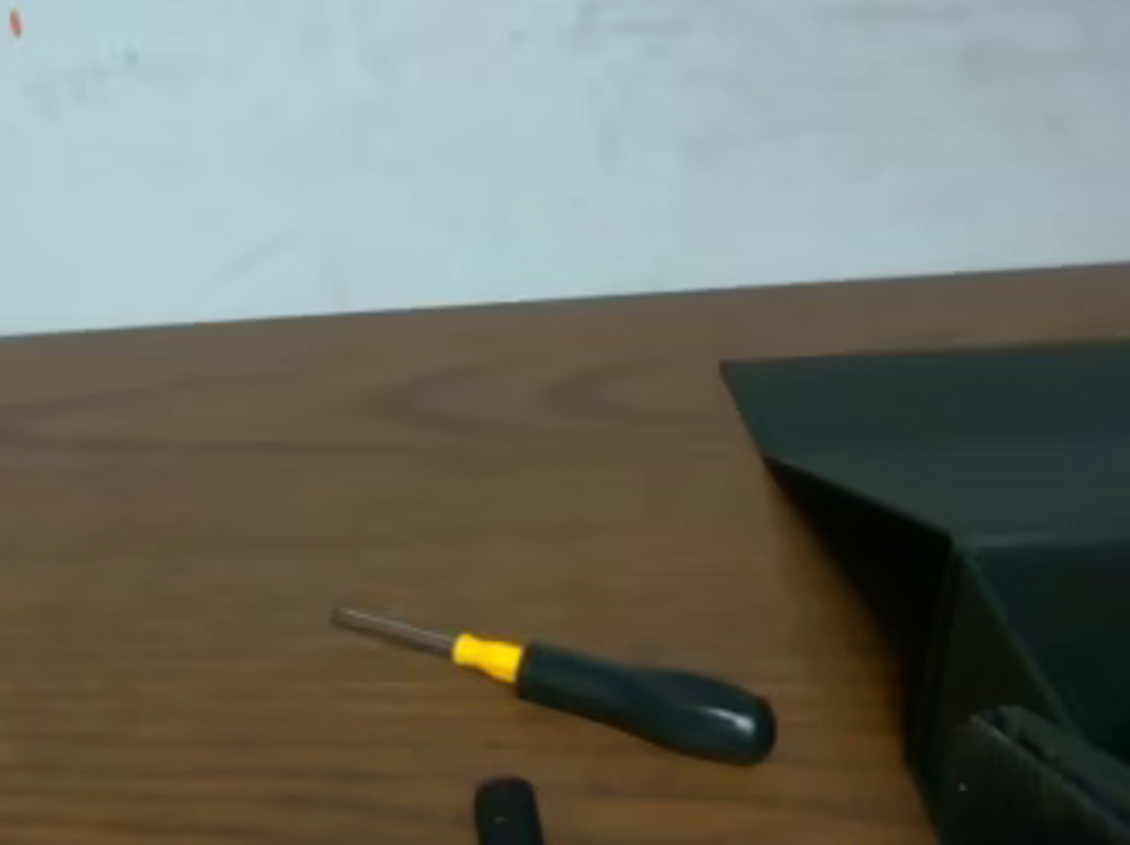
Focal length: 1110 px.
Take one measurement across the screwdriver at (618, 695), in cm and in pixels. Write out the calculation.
Physical size: about 14.6 cm
Opposite edges: (341, 626), (775, 735)
Size in the image = sqrt((775 - 341)^2 + (735 - 626)^2) = 447 px
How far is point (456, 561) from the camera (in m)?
0.41
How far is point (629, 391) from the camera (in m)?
0.51
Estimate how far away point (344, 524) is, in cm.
43.6
